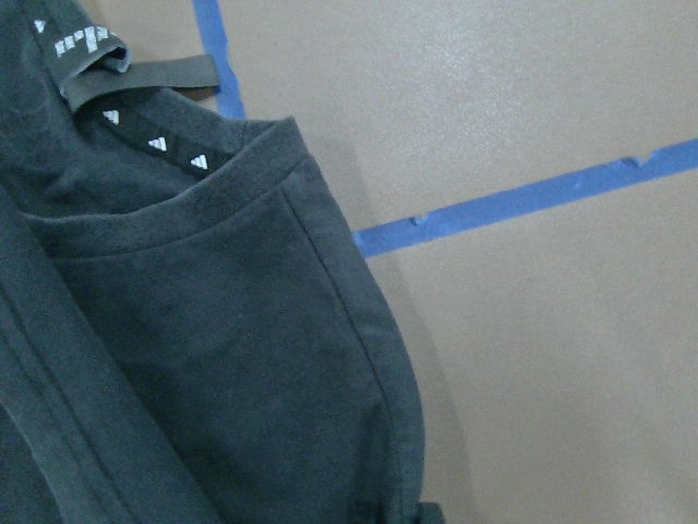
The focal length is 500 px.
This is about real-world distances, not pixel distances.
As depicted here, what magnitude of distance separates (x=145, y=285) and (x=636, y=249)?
16.4 centimetres

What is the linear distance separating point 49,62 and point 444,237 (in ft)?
0.533

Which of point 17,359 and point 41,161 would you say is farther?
point 41,161

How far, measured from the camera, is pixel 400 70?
187 mm

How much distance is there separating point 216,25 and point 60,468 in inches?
6.44

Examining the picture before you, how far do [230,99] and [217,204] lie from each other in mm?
46

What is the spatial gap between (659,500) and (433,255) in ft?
0.327

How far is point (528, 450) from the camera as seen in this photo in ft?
0.512

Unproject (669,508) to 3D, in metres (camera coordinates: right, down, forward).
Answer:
(0.095, 0.074, 0.149)

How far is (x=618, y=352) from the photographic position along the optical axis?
0.159 metres

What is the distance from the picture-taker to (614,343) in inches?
6.31

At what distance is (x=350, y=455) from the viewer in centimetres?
15.8

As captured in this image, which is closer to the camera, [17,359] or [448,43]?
[17,359]

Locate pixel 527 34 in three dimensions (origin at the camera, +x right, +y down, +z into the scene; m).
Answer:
(0.065, -0.083, 0.185)

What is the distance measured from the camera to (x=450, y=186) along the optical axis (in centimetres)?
17.5

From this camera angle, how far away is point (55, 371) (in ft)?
0.489

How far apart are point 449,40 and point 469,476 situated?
0.152 m

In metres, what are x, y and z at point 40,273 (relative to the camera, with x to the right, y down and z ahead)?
(-0.099, 0.004, 0.161)

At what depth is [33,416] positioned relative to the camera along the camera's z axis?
146 mm

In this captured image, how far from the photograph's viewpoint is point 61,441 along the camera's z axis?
0.143 metres
